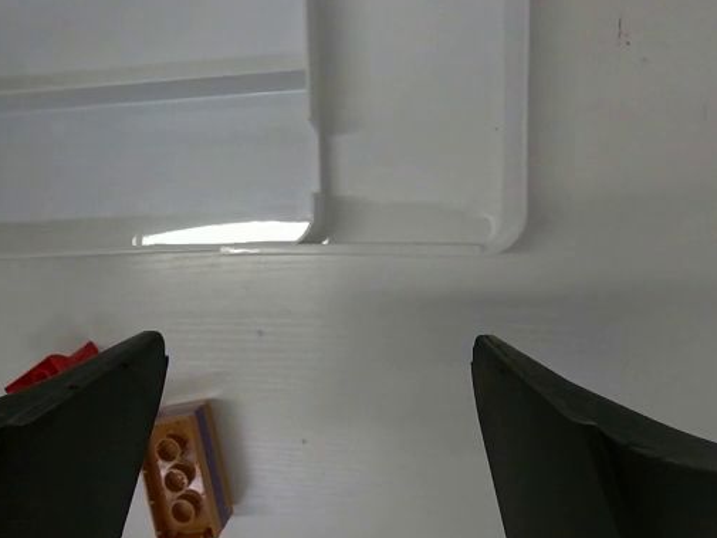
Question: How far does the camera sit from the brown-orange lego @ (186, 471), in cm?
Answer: 27.1 centimetres

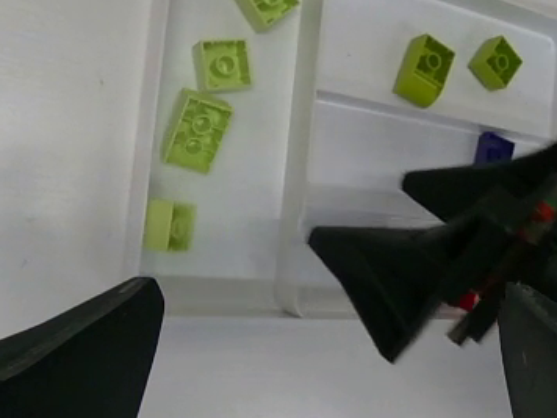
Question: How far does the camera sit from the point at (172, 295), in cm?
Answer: 42.2 centimetres

